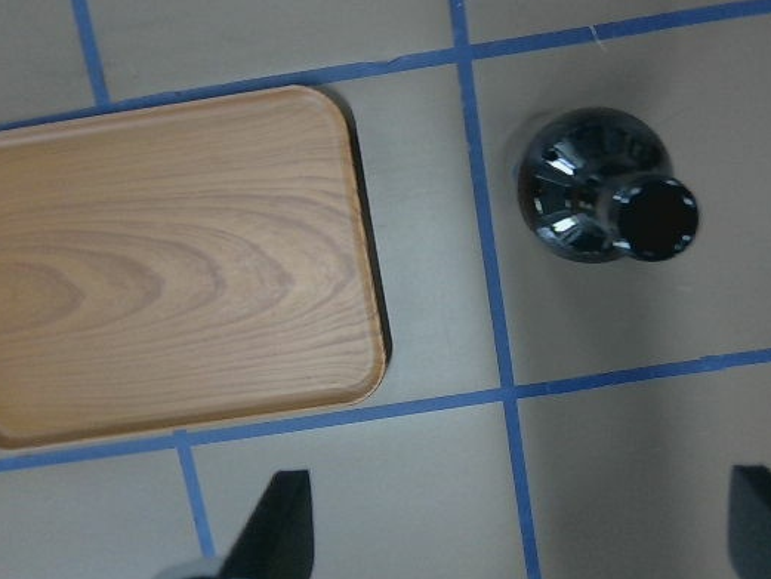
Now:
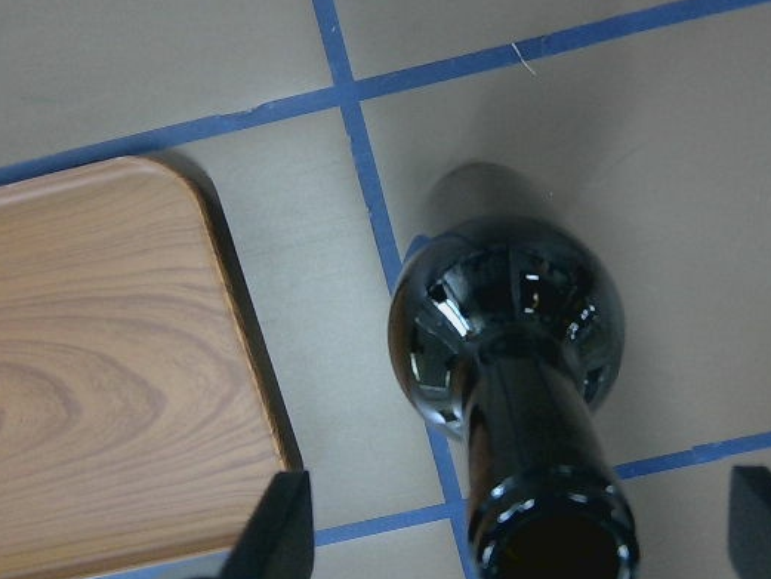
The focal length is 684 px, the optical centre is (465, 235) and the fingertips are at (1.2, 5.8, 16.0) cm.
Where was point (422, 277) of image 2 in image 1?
[537, 153]
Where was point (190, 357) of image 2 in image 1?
[317, 249]
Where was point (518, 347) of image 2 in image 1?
[617, 170]
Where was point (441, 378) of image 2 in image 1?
[562, 205]
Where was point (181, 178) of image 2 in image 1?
[334, 105]
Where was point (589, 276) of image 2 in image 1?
[658, 152]
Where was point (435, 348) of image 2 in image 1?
[554, 189]
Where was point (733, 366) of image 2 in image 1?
[737, 293]
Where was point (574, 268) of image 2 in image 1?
[649, 145]
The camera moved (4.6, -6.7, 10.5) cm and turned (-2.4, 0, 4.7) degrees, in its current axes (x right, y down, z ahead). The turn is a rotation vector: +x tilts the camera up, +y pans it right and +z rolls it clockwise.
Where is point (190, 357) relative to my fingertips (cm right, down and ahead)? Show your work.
Same point in image 1: (317, 249)
Lens distortion: small
Corrected for the turn = (317, 249) rotated by (2.4, 0, -4.7) degrees = (318, 232)
Parallax in x = 318 − 190 = 128 px
Pixels from centre = 318 − 465 = -147 px
Depth = (focal length × move right − pixels from centre × move ahead) ÷ parallax = (684 × 4.6 − (-147) × 10.5) ÷ 128 = (3146.4 − (-1543.5)) ÷ 128 = 4689.9 ÷ 128 = 36.6 cm
Right of the camera = (x − centre x) × depth ÷ focal length = (190 − 465) × 36.6 ÷ 684 = -14.7 cm
Down from the camera = (y − centre y) × depth ÷ focal length = (357 − 235) × 36.6 ÷ 684 = 6.5 cm
Offset = (right, down, depth) − fingertips = (-14.7, 6.5, 36.6) − (1.2, 5.8, 16.0) = (-15.9, 0.7, 20.6) cm
Between the fingers? no
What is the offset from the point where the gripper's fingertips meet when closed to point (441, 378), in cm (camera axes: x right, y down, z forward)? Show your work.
Same point in image 1: (562, 205)
Lens distortion: small
Corrected for the turn = (562, 205) rotated by (2.4, 0, -4.7) degrees = (558, 168)
Parallax in y = 168 − 378 = -210 px
Pixels from centre = 168 − 235 = -67 px
Depth = (focal length × move down − pixels from centre × move ahead) ÷ parallax = (684 × (-6.7) − (-67) × 10.5) ÷ (-210) = (-4582.8 − (-703.5)) ÷ (-210) = -3879.3 ÷ (-210) = 18.5 cm
Right of the camera = (x − centre x) × depth ÷ focal length = (441 − 465) × 18.5 ÷ 684 = -0.6 cm
Down from the camera = (y − centre y) × depth ÷ focal length = (378 − 235) × 18.5 ÷ 684 = 3.9 cm
Offset = (right, down, depth) − fingertips = (-0.6, 3.9, 18.5) − (1.2, 5.8, 16.0) = (-1.8, -1.9, 2.5) cm
Between the fingers? no
